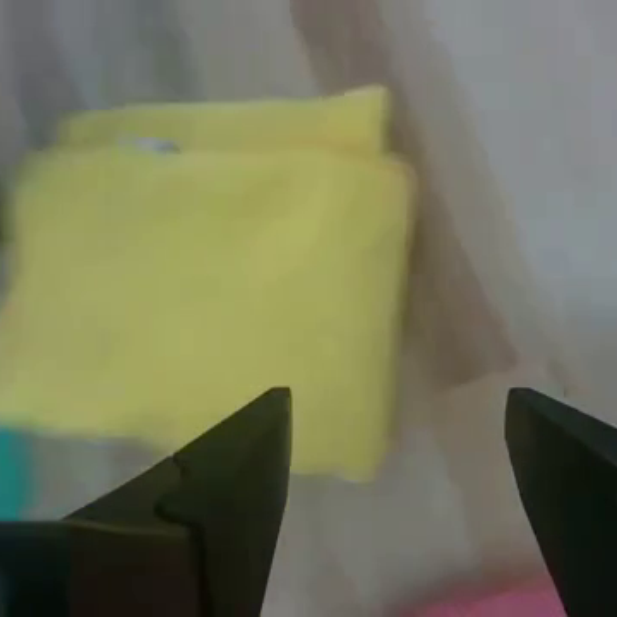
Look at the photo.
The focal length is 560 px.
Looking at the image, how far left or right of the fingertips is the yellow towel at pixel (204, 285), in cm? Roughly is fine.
left 5
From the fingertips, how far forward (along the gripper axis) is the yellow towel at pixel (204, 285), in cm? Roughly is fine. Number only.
6
